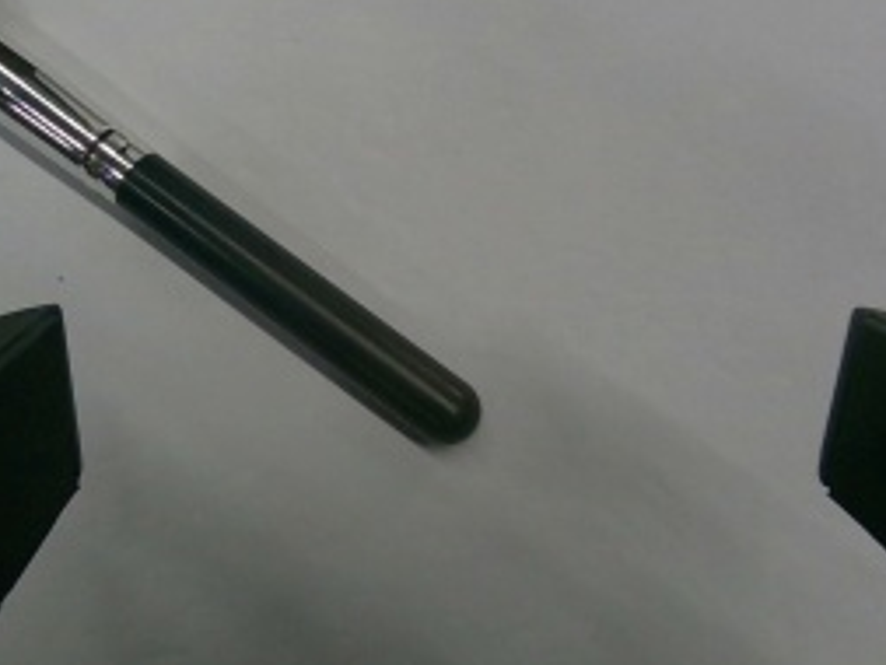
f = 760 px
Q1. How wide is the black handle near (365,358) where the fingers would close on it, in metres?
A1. 0.013

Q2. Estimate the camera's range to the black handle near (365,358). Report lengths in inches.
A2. 5.1

